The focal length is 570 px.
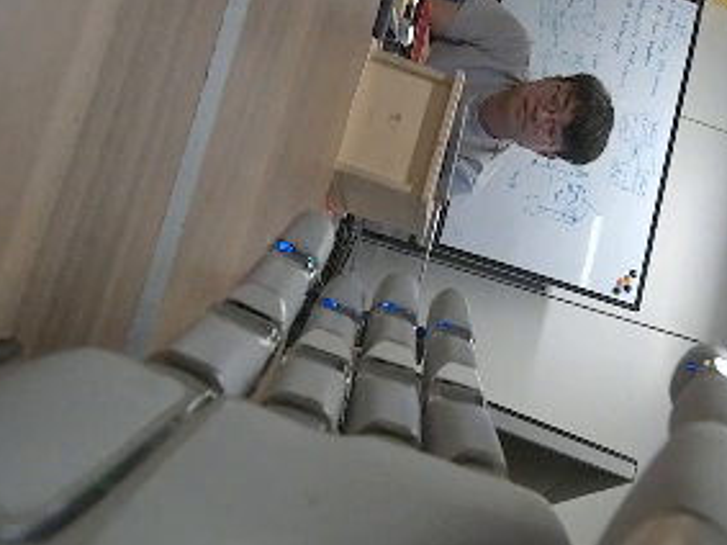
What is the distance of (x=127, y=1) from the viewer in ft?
0.67

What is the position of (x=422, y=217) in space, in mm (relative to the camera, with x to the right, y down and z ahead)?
(70, -56, 635)

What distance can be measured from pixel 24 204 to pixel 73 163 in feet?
0.07

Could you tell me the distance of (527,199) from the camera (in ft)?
6.43

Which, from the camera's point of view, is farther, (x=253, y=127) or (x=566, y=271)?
(x=566, y=271)

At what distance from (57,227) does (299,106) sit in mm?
223

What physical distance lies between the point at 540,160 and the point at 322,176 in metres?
1.64

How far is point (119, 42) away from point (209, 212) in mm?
104

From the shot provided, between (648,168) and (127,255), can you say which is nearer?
(127,255)

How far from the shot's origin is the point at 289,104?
0.37 meters

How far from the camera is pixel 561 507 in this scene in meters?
2.08

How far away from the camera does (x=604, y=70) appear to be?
1987 mm

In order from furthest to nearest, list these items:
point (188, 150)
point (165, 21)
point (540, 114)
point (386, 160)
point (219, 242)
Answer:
point (540, 114), point (386, 160), point (219, 242), point (188, 150), point (165, 21)

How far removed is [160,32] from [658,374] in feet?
7.43

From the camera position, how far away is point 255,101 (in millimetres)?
323

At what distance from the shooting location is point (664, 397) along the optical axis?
6.720ft

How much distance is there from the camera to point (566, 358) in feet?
6.88

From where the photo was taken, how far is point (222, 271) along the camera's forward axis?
337 mm

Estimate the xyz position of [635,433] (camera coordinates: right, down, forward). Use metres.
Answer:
(1.073, 0.587, 2.044)

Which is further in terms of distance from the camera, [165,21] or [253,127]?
[253,127]

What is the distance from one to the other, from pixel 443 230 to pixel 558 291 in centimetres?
52.9

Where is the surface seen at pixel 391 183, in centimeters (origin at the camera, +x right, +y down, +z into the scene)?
(3.4, -8.3, 59.5)

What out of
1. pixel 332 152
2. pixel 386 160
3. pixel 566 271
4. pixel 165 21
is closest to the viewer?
pixel 165 21
